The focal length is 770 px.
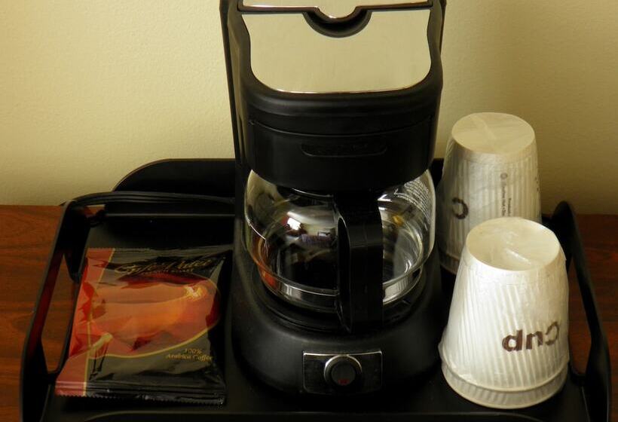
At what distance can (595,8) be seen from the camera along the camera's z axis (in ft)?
2.72

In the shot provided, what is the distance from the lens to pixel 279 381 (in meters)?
0.66

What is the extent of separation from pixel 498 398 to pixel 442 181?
21cm

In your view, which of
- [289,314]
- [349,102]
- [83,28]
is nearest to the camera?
[349,102]

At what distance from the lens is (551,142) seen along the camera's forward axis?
3.02 feet

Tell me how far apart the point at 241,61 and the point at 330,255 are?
0.21m

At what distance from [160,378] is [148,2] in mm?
411

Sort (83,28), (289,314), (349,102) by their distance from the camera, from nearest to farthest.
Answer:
(349,102) → (289,314) → (83,28)

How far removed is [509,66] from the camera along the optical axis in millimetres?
869

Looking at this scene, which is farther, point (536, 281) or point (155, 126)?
point (155, 126)

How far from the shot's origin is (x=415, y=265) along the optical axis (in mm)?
692

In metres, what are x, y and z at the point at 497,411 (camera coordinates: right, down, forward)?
(0.16, 0.17, 0.65)

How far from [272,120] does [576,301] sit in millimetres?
428

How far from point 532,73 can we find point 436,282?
31 cm

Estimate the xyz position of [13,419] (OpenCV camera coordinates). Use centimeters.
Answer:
(-27, 19, 69)

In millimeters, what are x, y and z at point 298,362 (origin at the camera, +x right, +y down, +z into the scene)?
(-9, 126, 642)

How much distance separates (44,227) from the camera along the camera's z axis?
36.0 inches

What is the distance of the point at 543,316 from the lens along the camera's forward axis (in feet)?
2.01

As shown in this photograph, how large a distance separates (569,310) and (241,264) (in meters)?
0.34

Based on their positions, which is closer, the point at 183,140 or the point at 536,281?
the point at 536,281

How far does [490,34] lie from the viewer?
0.85 meters

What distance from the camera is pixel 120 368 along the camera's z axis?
26.7 inches

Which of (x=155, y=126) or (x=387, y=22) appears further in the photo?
(x=155, y=126)
